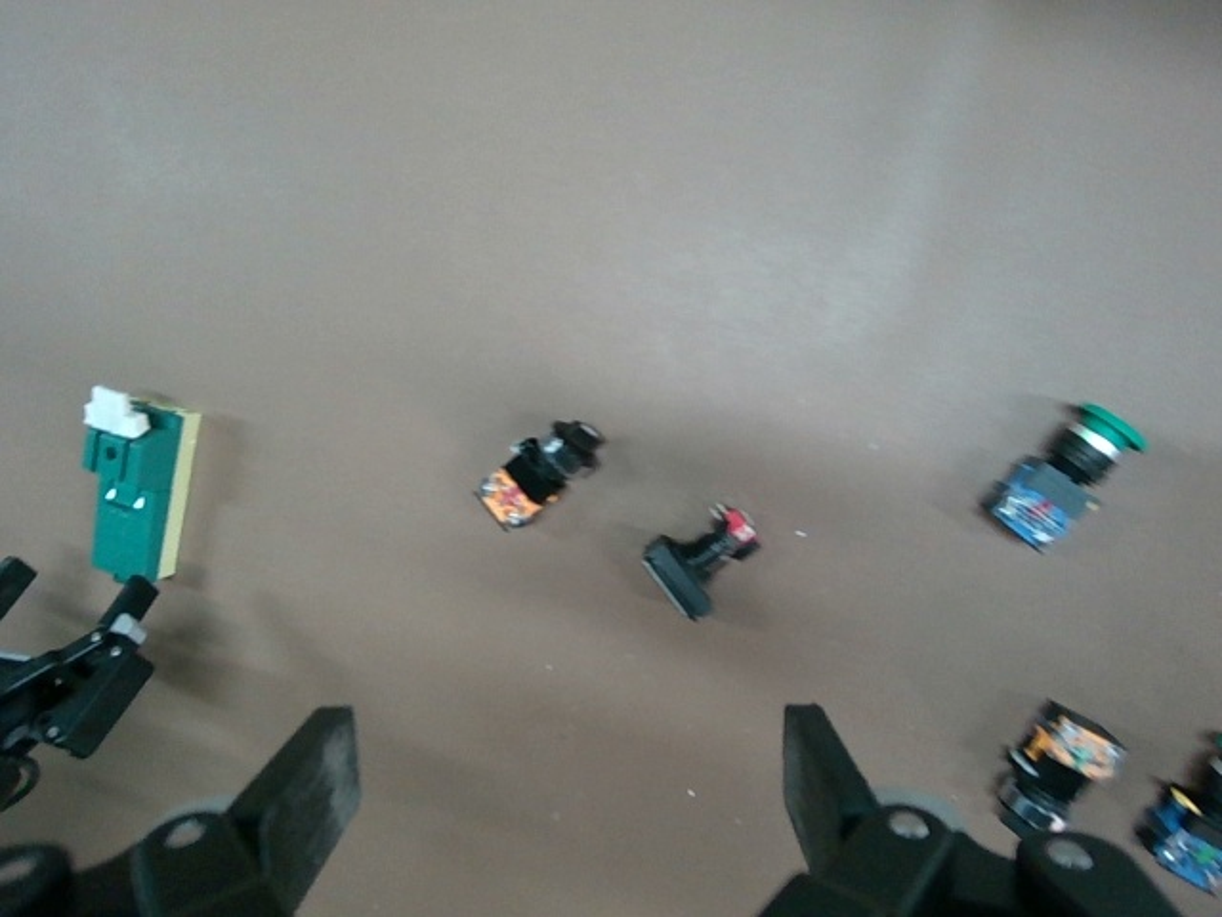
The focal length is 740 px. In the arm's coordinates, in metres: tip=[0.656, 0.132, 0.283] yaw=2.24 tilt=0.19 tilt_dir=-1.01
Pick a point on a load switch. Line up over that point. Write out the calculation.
Load switch: at (134, 497)
Where the gripper would land: (686, 513)
Gap right in the image: about -0.363 m
Gap up in the image: about 0.008 m
Image right, in the arm's axes = (cos(yaw), sin(yaw)) = (cos(2.24), sin(2.24)) = (-0.620, 0.784)
Image up, in the arm's axes = (-sin(yaw), cos(yaw)) = (-0.784, -0.620)
Move = gap right * image right + gap up * image up = -0.363 * (-0.620, 0.784) + 0.008 * (-0.784, -0.620) = (0.219, -0.290) m
New position = tip + move = (0.656, 0.132) + (0.219, -0.290) = (0.875, -0.158) m
Distance to move = sqrt(0.219^2 + (-0.290)^2) = 0.363 m
Lined up already (within 0.02 m)? 0.363 >= 0.02, so no
